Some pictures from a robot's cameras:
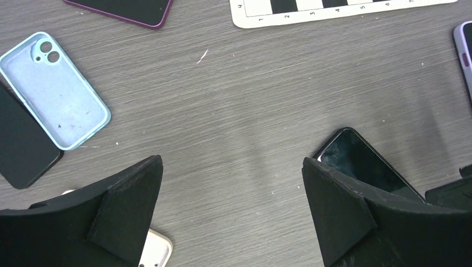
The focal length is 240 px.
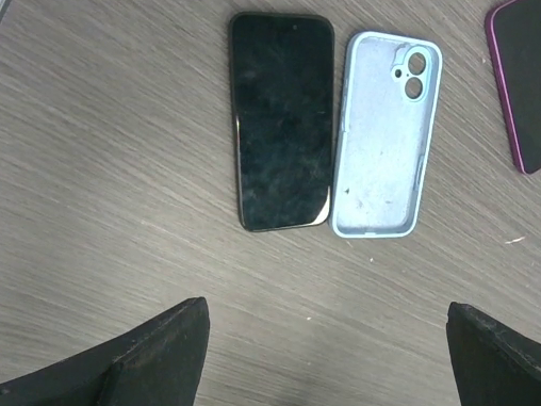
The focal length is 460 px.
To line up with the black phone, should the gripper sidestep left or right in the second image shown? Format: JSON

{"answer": "right"}

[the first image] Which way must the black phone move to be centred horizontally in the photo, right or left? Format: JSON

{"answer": "right"}

